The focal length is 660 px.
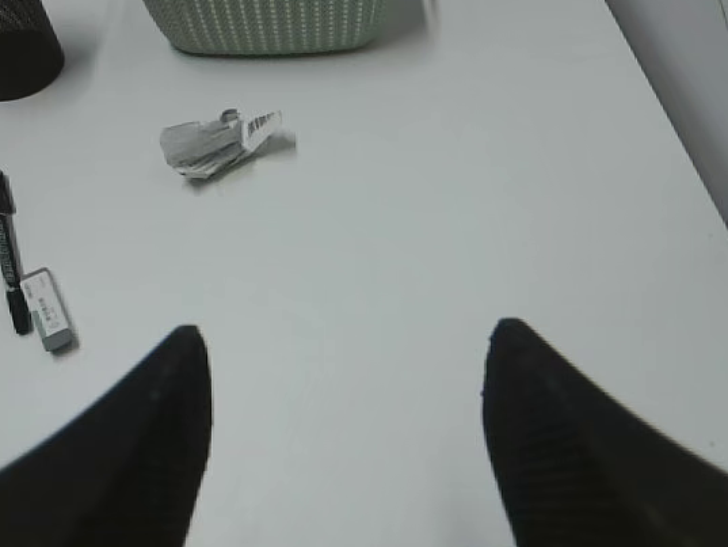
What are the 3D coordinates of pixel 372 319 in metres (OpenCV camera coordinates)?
(0.004, 0.025, 0.369)

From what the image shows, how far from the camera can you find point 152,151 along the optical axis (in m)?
0.440

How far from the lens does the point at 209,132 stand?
0.418 m

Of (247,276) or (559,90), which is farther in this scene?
(559,90)

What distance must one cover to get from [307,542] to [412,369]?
98 mm

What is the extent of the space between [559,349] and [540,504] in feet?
0.903

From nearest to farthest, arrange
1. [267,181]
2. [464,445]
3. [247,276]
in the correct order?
[464,445], [247,276], [267,181]

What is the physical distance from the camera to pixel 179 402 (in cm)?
10.0

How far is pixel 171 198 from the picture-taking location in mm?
417

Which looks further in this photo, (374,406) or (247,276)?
(247,276)

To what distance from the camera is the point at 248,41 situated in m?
0.475

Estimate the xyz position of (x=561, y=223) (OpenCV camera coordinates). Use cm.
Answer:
(12.1, -3.1, 40.8)

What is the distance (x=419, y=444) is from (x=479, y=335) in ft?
0.227

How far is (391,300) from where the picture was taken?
376mm

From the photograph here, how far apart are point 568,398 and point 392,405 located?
0.255m

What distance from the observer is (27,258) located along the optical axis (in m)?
0.391

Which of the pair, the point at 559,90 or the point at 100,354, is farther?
the point at 559,90

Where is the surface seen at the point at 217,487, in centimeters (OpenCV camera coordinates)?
(-6.9, 10.0, 31.9)

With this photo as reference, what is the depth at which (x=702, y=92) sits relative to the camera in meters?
0.467

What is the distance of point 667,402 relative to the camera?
0.345m

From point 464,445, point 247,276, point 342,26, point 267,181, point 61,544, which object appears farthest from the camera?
point 342,26

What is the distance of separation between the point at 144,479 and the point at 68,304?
1.049 feet

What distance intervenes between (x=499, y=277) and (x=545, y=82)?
17.8 centimetres
